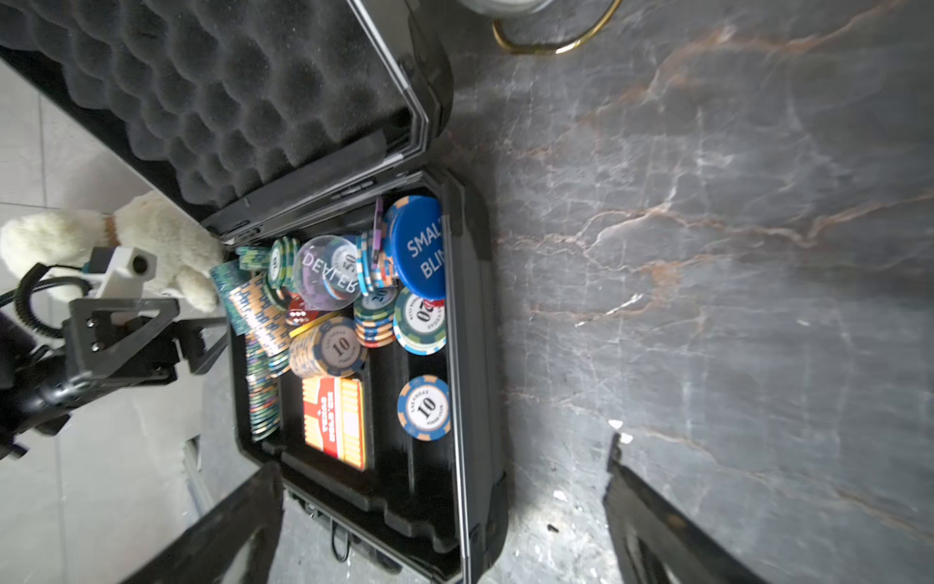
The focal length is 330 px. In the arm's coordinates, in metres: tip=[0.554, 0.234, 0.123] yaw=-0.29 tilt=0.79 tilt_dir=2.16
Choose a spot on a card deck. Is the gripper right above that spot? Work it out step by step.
Card deck: pixel (335, 419)
Going straight down, the gripper lands at: (571, 394)
Error right in the picture ≈ -0.183 m
Error up in the picture ≈ -0.047 m
Picture right, in the arm's axes = (cos(yaw), sin(yaw)) = (cos(-0.29), sin(-0.29)) = (0.958, -0.286)
Picture up, in the arm's axes = (-sin(yaw), cos(yaw)) = (0.286, 0.958)
Move = error right × picture right + error up × picture up = -0.183 × (0.958, -0.286) + (-0.047) × (0.286, 0.958) = (-0.189, 0.007) m
Target = tip + move = (0.554, 0.234) + (-0.189, 0.007) = (0.365, 0.241) m
Distance to move = √((-0.189)² + 0.007²) = 0.189 m
Lined up (within 0.02 m)? 0.189 ≥ 0.02, so no
